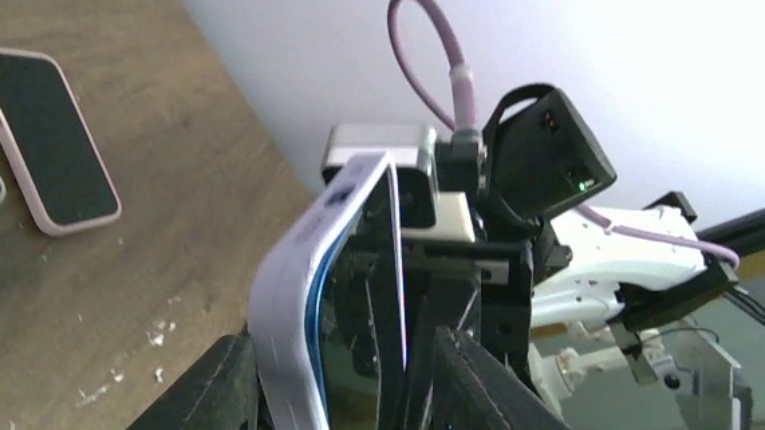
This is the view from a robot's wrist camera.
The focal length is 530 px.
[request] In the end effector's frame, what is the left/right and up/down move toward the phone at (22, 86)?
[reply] The gripper should go 9.8 in to the left and 1.5 in down.
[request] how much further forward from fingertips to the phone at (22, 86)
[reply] Approximately 12.7 in.
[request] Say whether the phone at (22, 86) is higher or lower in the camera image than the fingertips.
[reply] In the camera image, the phone at (22, 86) appears higher than the fingertips.
